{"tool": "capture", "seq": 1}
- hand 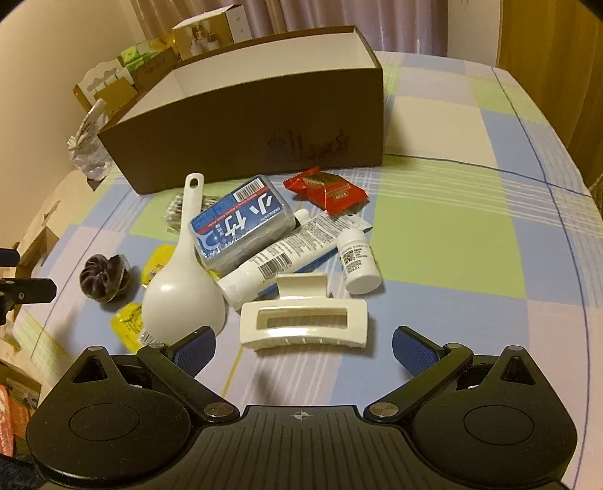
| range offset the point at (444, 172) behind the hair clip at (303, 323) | 8.6 cm |
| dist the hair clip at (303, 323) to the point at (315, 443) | 14.0 cm |
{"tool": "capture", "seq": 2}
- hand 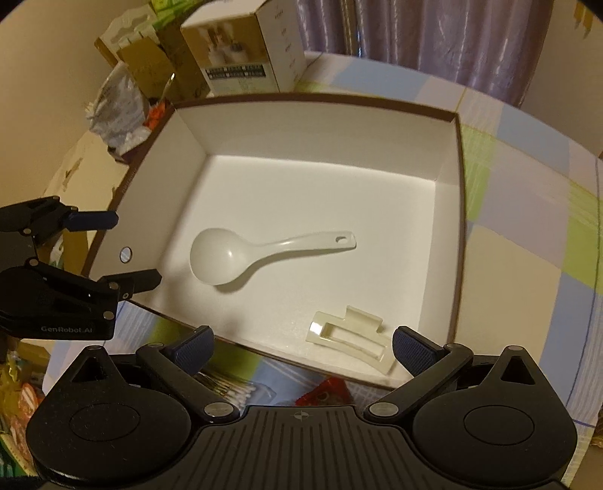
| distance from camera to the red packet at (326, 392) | 24.6 cm |
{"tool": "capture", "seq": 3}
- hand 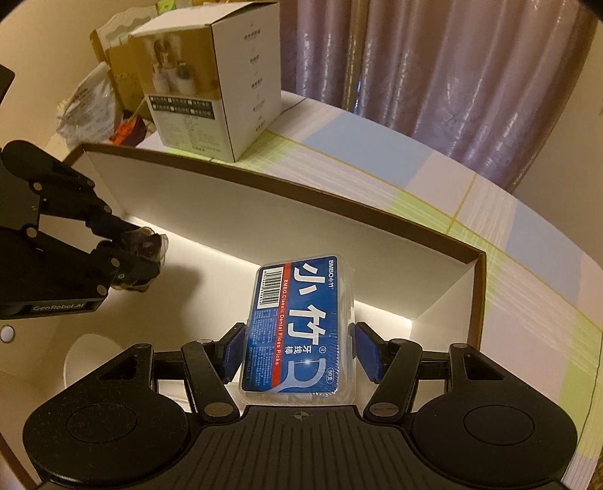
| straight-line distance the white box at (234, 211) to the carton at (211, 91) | 15.1 cm |
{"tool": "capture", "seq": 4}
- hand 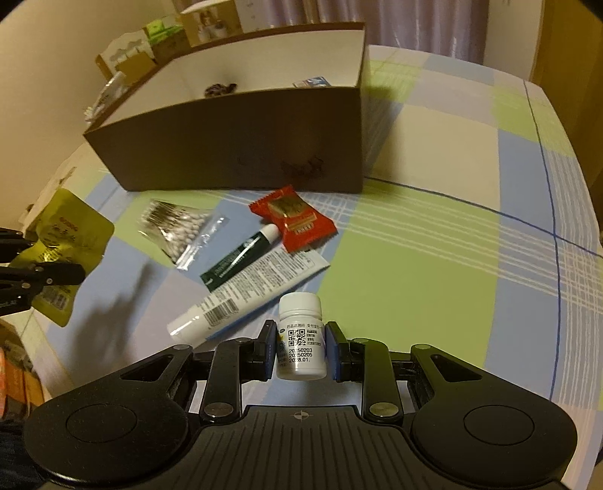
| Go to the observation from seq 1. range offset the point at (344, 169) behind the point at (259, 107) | 5.9 cm |
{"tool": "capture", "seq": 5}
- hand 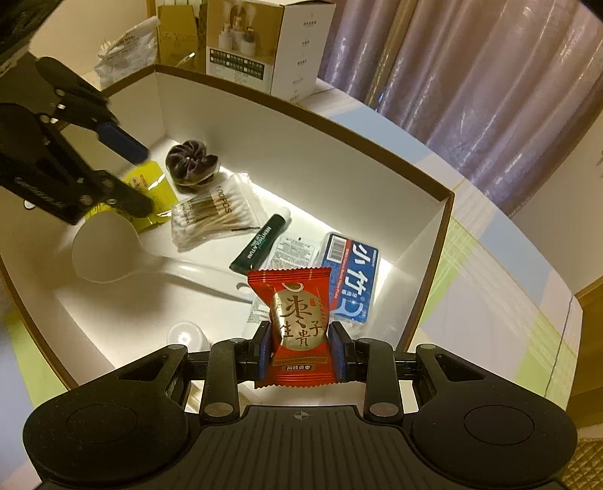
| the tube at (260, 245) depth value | 26.2 cm |
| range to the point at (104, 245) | 21.4 cm |
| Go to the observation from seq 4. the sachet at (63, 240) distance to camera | 17.5 cm |
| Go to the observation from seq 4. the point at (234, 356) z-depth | 8.4 cm |
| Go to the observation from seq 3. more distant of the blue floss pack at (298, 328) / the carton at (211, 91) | the carton |
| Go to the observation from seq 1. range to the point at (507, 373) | 6.8 cm |
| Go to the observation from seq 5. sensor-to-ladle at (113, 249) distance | 21.9 cm |
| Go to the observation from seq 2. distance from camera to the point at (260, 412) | 5.7 cm |
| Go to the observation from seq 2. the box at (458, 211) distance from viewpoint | 19.4 cm |
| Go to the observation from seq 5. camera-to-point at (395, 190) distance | 21.5 cm |
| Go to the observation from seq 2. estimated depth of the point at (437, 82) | 38.4 cm |
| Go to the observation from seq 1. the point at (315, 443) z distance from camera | 4.7 cm |
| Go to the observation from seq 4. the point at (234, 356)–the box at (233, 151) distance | 22.4 cm |
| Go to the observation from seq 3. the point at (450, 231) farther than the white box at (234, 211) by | 8.6 cm |
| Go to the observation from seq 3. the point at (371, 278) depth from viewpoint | 19.7 cm |
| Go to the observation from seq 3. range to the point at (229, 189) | 17.5 cm |
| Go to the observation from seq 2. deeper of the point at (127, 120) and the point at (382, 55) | the point at (382, 55) |
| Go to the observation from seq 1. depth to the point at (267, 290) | 21.8 cm |
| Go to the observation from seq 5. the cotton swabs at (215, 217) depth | 25.4 cm |
